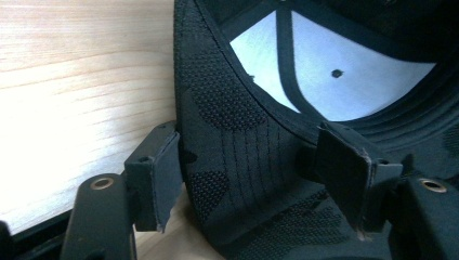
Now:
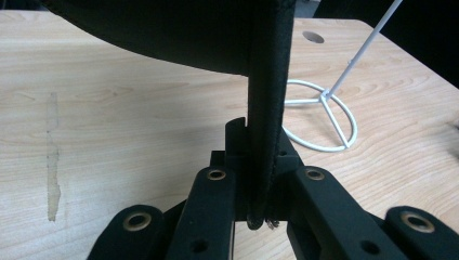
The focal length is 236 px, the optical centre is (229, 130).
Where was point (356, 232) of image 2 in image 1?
on the gripper
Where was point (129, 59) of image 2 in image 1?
out of view
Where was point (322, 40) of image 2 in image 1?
out of view
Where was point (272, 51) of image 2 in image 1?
moved
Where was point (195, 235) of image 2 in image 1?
on the gripper
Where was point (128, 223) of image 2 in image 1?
on the gripper
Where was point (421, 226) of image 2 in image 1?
on the gripper
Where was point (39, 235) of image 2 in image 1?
out of view
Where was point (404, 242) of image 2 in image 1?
on the gripper
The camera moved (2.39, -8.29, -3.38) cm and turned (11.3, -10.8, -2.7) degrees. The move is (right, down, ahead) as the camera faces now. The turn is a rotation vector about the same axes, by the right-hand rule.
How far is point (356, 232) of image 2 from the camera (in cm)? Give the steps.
Match in image 1: it moves with the camera, so can't triangulate
Depth by eye ≈ 5.2 cm
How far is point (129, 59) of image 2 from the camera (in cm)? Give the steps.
Match in image 1: out of view, so can't triangulate
Depth by eye ≈ 32.3 cm
